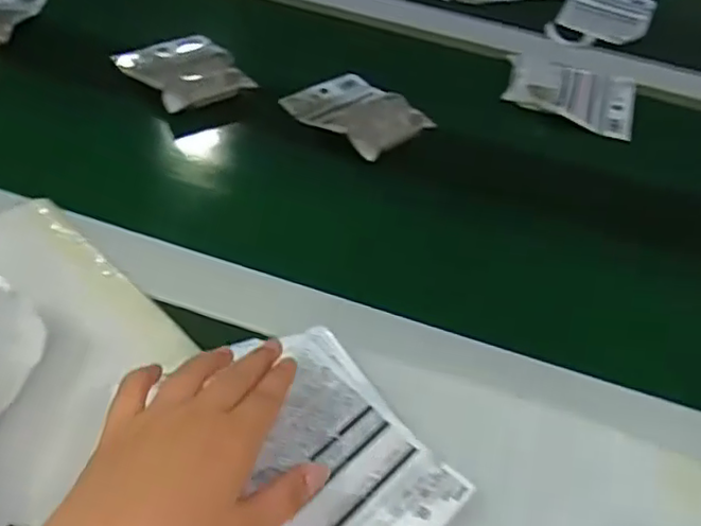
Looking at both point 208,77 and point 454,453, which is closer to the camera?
point 454,453

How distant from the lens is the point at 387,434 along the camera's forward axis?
39.6cm

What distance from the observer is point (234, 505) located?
0.293 metres

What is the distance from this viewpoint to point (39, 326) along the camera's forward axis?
16.25 inches

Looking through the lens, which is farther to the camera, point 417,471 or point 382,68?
point 382,68

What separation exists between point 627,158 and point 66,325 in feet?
1.871

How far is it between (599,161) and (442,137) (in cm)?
17.2

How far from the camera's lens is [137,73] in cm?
63.0

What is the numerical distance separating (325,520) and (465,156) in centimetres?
50.2

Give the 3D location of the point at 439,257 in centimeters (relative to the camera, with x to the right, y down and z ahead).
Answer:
(10.5, -0.7, 77.8)

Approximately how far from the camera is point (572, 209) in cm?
73.1

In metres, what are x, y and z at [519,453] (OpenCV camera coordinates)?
(0.104, 0.117, 0.409)

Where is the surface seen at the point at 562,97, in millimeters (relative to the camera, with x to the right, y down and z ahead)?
(216, -169, 673)

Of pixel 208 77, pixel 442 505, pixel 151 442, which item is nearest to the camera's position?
pixel 151 442

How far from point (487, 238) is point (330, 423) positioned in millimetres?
426

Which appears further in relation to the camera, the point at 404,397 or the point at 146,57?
the point at 146,57

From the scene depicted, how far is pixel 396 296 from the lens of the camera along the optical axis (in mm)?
789

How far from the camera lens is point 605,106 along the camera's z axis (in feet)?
2.257

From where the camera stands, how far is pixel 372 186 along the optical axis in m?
0.773

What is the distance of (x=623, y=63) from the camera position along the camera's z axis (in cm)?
72.6

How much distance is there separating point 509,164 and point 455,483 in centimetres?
45.6

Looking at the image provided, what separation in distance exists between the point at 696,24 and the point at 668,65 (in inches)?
4.68

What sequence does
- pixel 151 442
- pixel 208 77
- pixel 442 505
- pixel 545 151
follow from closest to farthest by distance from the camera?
pixel 151 442, pixel 442 505, pixel 208 77, pixel 545 151
